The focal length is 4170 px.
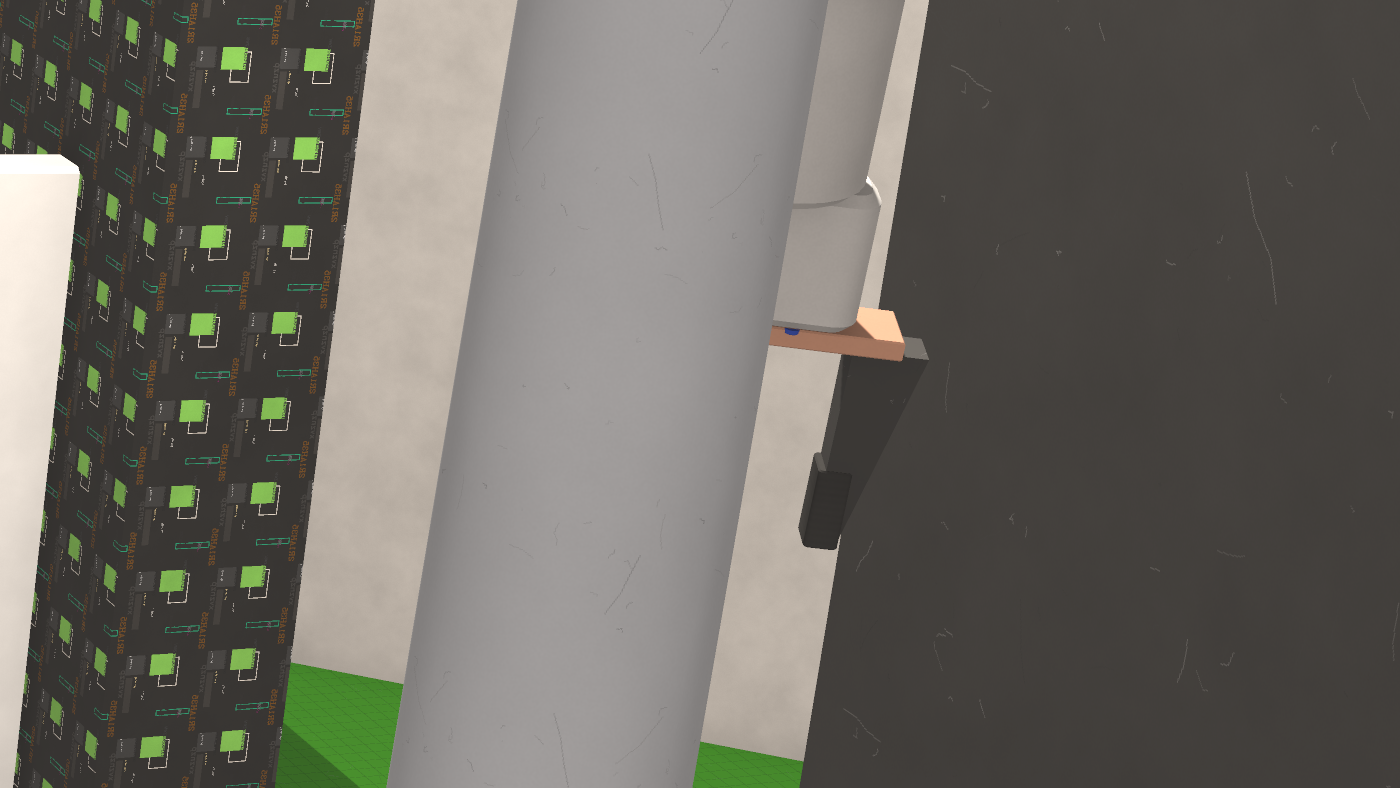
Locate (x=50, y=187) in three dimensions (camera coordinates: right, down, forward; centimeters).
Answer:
(-44.4, -14.1, 284.8)

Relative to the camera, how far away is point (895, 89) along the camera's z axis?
4081mm

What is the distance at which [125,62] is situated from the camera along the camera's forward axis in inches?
109.80

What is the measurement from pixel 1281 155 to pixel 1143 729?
0.21 metres

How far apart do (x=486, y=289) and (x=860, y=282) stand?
267 mm

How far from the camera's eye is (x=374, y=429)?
4.25 meters

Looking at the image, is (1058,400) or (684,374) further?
(1058,400)

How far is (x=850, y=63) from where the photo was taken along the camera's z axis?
1.14 metres

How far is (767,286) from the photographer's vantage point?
93.9cm

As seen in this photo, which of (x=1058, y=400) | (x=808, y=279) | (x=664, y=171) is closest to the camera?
(x=664, y=171)

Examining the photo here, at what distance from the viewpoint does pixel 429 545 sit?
3.107 feet

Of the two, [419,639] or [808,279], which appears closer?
[419,639]

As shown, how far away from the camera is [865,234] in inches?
46.34

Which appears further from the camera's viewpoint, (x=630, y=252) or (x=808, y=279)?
(x=808, y=279)

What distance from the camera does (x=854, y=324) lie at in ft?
3.94

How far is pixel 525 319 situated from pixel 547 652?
0.07 meters

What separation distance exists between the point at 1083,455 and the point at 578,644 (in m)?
0.58

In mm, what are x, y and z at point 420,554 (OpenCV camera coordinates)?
(-287, 165, 4278)

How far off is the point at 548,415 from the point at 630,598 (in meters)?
0.04

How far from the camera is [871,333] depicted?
1.20 m

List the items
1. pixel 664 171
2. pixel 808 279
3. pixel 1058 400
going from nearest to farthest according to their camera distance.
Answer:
pixel 664 171 → pixel 808 279 → pixel 1058 400

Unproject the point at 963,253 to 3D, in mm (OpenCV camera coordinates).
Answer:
(98, -52, 1542)

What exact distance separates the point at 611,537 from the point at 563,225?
0.07 m
